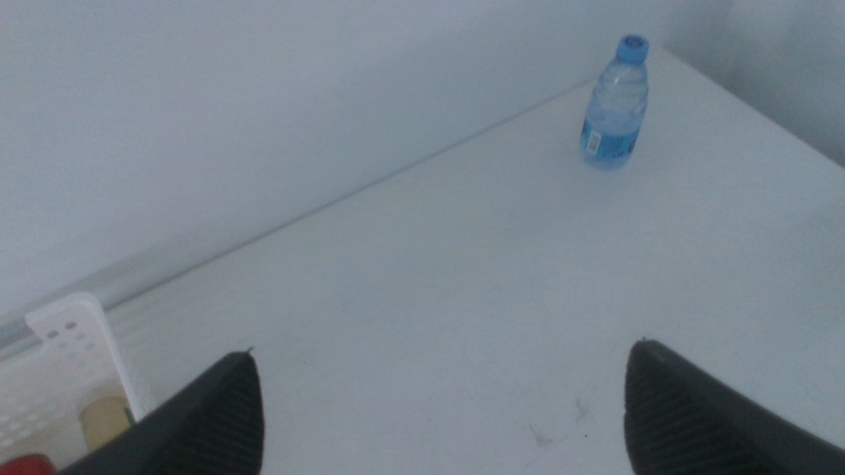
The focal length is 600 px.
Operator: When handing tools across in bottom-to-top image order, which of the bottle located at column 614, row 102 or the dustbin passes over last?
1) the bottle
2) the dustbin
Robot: 1)
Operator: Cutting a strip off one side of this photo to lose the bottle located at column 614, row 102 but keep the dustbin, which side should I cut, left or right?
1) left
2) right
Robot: 2)
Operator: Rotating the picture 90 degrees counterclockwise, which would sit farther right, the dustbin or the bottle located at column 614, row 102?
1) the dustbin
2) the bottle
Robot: 1)
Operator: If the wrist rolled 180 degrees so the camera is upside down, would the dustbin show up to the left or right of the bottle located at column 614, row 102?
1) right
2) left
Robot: 1)
